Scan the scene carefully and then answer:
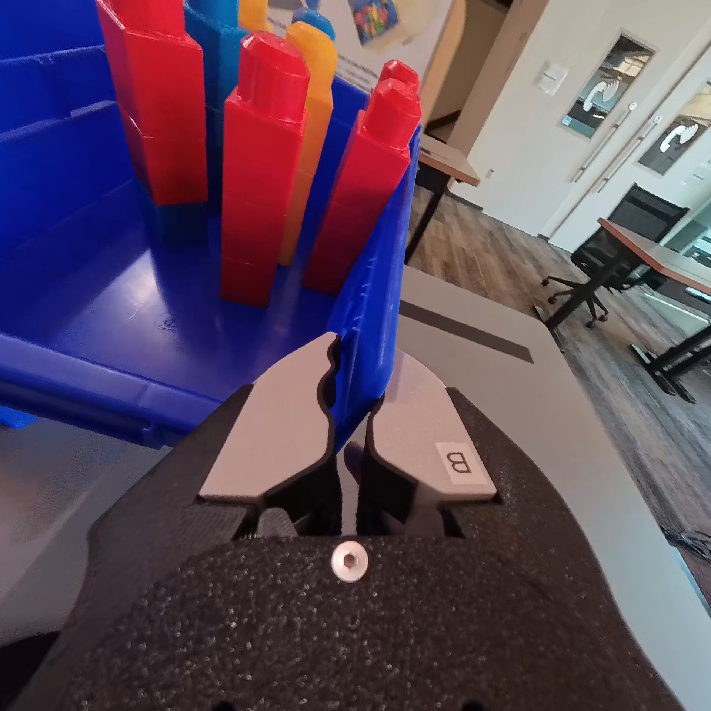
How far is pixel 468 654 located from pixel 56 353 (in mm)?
144

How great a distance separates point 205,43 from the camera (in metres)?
0.168

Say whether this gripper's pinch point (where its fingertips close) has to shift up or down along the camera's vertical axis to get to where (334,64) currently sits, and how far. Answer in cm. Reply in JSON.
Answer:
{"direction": "up", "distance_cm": 14.6}

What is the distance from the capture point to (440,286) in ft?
2.122

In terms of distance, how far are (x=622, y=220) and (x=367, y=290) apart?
10.589ft

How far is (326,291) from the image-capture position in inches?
9.44

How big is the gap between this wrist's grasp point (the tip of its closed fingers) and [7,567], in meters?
0.251

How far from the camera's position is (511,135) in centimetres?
367.7

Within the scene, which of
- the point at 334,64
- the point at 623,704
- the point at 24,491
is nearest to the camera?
the point at 623,704

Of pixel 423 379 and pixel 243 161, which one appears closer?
pixel 423 379

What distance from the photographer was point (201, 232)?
21.8cm

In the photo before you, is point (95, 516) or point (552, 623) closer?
point (552, 623)

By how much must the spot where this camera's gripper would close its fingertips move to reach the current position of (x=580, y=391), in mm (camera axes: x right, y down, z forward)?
(417, 74, 405)

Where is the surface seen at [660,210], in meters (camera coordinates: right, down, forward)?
(2.209, -1.049, 2.159)

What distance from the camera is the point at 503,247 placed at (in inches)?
138.98

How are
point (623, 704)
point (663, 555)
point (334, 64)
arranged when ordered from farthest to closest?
1. point (663, 555)
2. point (334, 64)
3. point (623, 704)

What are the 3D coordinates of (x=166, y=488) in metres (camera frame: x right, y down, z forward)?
(-0.041, 0.029, 0.065)

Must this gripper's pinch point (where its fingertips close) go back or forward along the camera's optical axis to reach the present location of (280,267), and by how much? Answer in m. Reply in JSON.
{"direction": "forward", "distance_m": 0.101}

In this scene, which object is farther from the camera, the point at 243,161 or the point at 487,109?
the point at 487,109

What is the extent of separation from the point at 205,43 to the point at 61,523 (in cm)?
31.2

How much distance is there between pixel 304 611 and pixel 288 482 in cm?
2.5

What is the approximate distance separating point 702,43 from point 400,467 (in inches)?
217.83

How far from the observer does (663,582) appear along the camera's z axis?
1.091 ft

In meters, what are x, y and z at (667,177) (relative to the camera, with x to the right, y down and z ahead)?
(3.943, -2.251, 3.774)

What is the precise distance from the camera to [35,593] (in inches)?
6.97

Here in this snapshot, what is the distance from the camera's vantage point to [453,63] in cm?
488.4

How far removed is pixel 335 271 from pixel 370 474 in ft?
0.583
